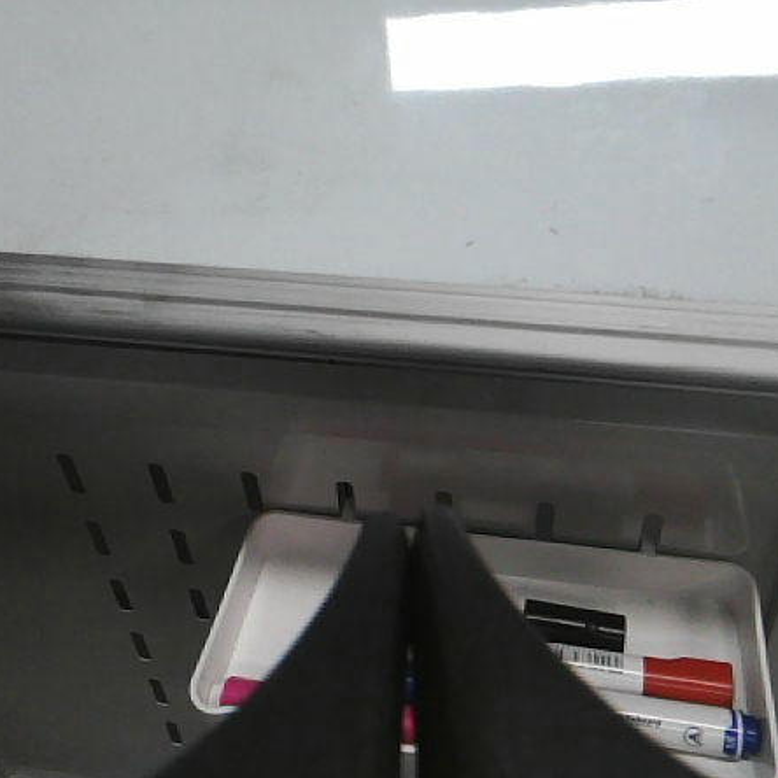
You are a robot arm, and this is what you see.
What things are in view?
Markers, a white tray, a glossy white board, gripper fingers
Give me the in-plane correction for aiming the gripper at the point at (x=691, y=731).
95 millimetres to the right / 157 millimetres down.
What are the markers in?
A white tray
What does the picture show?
A dark gripper reaches over a white tray of markers on a slotted grey surface, beside a glossy white board with a metal edge.
